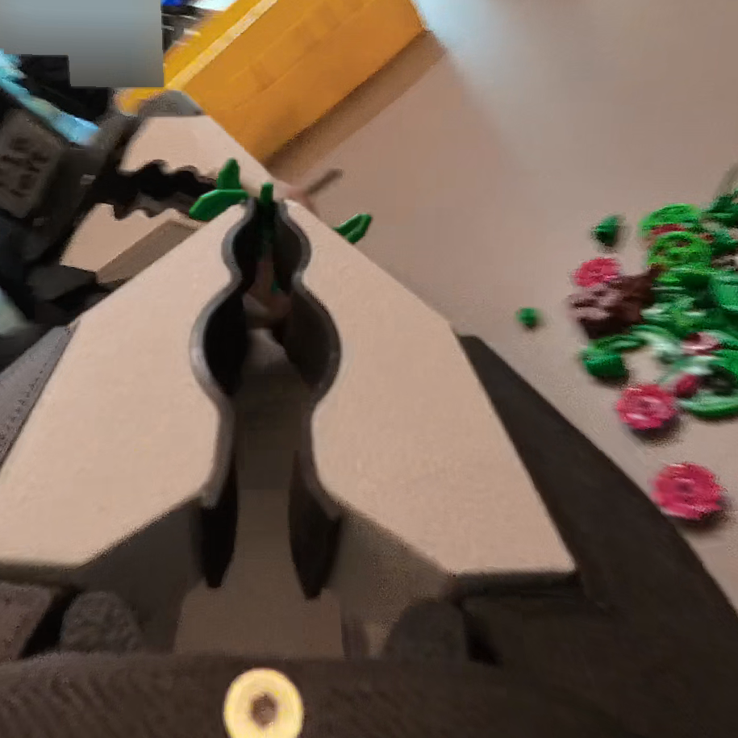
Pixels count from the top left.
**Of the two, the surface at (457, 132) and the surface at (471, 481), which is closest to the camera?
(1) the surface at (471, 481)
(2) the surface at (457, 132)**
1

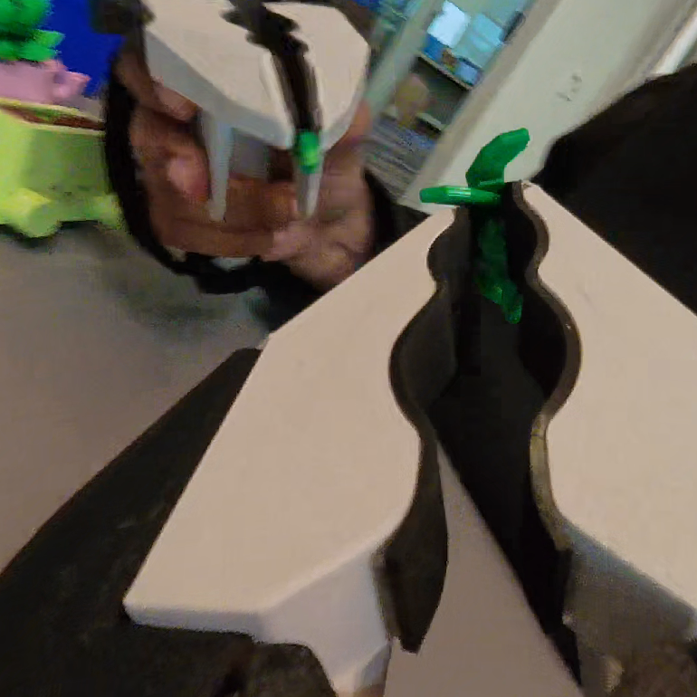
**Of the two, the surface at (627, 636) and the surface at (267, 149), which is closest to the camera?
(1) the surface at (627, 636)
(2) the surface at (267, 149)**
1

